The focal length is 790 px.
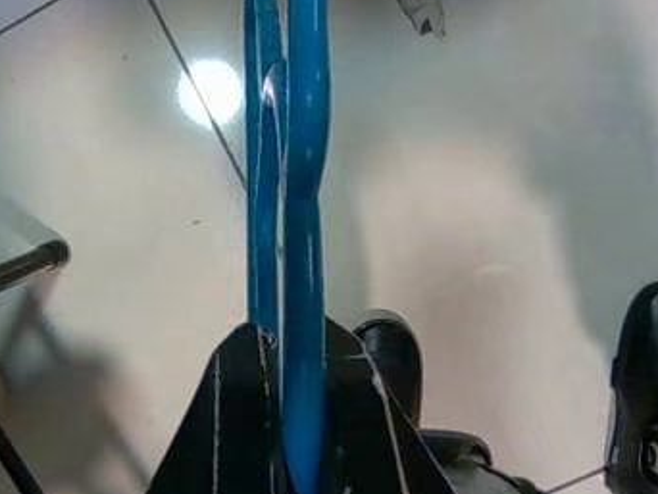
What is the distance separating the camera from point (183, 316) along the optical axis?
2.325 feet

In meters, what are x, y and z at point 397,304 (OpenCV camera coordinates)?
(0.057, 0.050, 0.695)

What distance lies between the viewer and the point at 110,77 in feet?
2.25

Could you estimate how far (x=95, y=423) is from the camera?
72.2cm

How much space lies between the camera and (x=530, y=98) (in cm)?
67.5

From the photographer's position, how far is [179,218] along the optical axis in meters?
0.70

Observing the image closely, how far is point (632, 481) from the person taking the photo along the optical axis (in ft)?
2.29

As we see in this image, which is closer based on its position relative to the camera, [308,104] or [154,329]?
[308,104]

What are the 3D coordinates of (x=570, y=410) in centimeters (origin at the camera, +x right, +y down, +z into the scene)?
(20.5, 14.1, 70.5)

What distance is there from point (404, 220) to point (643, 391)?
241 mm

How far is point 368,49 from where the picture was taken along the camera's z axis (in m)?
0.67

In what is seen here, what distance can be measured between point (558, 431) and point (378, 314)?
0.19m

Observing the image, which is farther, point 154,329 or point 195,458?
point 154,329

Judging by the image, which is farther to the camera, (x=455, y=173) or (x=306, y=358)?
(x=455, y=173)

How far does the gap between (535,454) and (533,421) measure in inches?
1.17

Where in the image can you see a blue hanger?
[297, 150]

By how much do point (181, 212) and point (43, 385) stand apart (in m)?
0.21

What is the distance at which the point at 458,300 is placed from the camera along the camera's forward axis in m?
0.69
